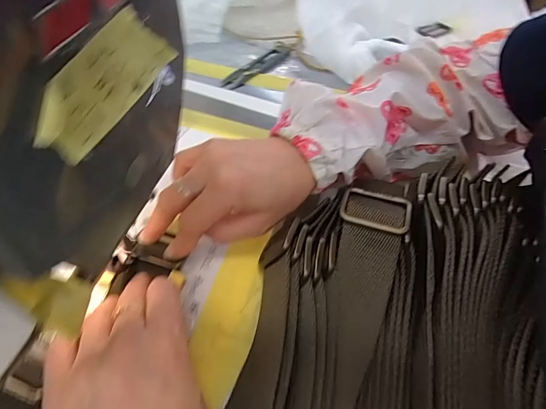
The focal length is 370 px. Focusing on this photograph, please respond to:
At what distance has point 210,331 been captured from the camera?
24.3 centimetres

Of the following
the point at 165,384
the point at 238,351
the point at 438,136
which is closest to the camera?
the point at 165,384

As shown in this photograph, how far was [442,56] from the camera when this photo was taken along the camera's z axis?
12.11 inches

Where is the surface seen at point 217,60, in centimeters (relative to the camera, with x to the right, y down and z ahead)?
(-7.2, -18.8, 45.5)

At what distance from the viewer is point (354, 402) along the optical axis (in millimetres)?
201

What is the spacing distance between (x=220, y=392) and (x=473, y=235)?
0.595ft

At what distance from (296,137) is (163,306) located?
0.136m

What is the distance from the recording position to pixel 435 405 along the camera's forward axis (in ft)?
0.662

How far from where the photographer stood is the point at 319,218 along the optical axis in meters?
0.256

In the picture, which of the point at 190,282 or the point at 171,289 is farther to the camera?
the point at 190,282

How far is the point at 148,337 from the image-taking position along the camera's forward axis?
0.180 meters

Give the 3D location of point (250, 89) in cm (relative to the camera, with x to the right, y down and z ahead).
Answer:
(-2.6, -13.1, 40.2)

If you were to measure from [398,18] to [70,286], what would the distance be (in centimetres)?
52.2

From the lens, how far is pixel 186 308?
252 mm

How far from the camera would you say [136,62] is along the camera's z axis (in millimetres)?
113

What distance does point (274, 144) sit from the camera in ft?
0.829

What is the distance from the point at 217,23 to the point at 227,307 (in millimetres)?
371

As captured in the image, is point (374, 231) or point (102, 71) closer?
point (102, 71)

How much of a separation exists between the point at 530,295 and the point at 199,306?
204 millimetres

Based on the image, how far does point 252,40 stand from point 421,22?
24.8 centimetres

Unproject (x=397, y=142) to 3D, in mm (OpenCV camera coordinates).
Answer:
(95, -49, 286)

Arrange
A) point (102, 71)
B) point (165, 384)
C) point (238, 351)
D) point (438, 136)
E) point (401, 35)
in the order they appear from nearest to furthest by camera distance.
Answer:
point (102, 71) < point (165, 384) < point (238, 351) < point (438, 136) < point (401, 35)
